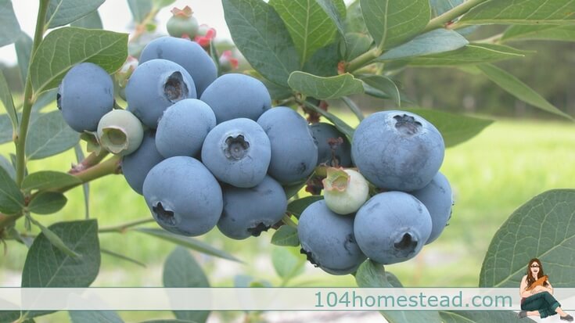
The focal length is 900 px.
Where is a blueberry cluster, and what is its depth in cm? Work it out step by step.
Position in the image: (261, 156)
Endpoints: (58, 93), (446, 218)
Span in the image = √((446 − 58)² + (218 − 93)²) = 408 px
Real span ≈ 8.3 cm
Depth = focal length × real span ÷ span in the image = 900 × 8.3 ÷ 408 = 18.3 cm
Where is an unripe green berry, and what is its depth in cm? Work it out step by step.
Position in the image: (344, 190)
Endpoints: (328, 168), (358, 209)
Span in the image = √((358 − 328)² + (209 − 168)²) = 51 px
Real span ≈ 1.0 cm
Depth = focal length × real span ÷ span in the image = 900 × 1.0 ÷ 51 = 17.6 cm
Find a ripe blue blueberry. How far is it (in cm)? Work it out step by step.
Position in the image: (397, 150)
Endpoints: (353, 140), (443, 159)
Span in the image = √((443 − 353)² + (159 − 140)²) = 92 px
Real span ≈ 1.8 cm
Depth = focal length × real span ÷ span in the image = 900 × 1.8 ÷ 92 = 17.6 cm
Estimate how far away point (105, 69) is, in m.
0.196
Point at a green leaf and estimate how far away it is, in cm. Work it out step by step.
Position in the image: (468, 55)
Endpoints: (408, 62), (529, 52)
Span in the image = √((529 − 408)² + (62 − 52)²) = 121 px
Real span ≈ 2.7 cm
Depth = focal length × real span ÷ span in the image = 900 × 2.7 ÷ 121 = 20.1 cm
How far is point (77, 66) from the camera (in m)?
0.194
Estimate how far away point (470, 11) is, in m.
0.204
